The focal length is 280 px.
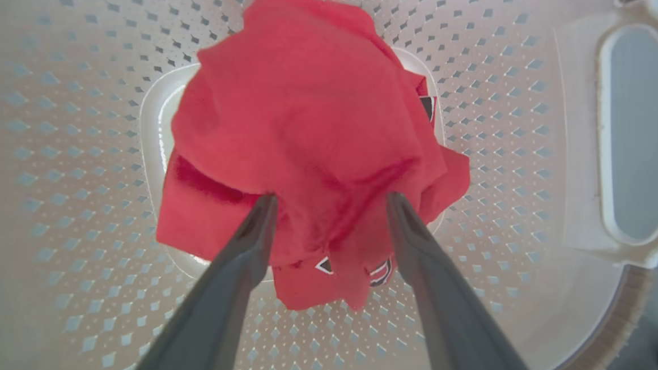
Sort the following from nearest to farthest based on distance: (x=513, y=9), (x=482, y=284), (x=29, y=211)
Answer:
(x=29, y=211) → (x=513, y=9) → (x=482, y=284)

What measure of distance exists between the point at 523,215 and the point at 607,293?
69 millimetres

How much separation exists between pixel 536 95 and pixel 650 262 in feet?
0.364

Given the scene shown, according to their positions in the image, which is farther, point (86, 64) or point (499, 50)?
point (499, 50)

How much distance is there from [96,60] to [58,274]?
11.2 cm

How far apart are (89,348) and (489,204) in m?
0.275

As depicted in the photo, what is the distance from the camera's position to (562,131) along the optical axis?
164mm

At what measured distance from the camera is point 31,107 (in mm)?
124

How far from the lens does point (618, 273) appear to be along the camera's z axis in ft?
0.442

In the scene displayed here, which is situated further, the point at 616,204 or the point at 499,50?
the point at 499,50

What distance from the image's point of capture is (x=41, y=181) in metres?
0.130

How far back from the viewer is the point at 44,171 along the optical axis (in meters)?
0.132

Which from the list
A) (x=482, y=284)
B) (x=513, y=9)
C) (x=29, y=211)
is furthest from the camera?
(x=482, y=284)

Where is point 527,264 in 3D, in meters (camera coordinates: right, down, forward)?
(0.134, 0.054, 0.184)

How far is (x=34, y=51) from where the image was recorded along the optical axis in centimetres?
12.1

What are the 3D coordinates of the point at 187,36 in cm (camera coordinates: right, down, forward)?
(-9.3, -9.8, 18.5)

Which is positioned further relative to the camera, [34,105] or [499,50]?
[499,50]

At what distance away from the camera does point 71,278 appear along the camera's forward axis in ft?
0.455

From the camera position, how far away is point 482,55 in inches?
7.78

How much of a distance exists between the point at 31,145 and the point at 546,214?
0.938 ft

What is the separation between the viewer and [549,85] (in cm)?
16.5

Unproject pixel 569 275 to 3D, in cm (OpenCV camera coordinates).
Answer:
(14.2, 5.4, 15.8)

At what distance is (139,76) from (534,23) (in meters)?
0.247
